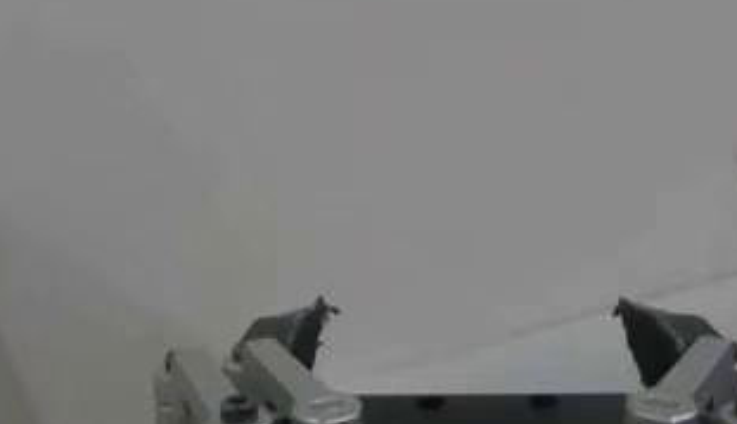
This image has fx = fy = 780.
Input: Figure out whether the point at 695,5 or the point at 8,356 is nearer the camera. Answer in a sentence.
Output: Measured from the camera, the closer of the point at 8,356 and the point at 695,5 is the point at 695,5.
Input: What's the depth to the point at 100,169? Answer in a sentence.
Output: The point at 100,169 lies at roughly 63.7 cm from the camera.
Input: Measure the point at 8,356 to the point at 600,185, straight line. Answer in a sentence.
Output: The actual distance between the point at 8,356 and the point at 600,185 is close to 51.4 cm.
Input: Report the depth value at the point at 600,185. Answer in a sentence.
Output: The distance from the camera to the point at 600,185 is 62.7 cm.
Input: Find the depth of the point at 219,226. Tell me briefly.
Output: The depth of the point at 219,226 is 64.9 cm.
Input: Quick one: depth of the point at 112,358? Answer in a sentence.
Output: Along the camera's viewing axis, the point at 112,358 is 68.8 cm out.
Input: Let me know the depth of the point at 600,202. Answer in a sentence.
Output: The z-distance from the camera to the point at 600,202 is 63.2 cm.
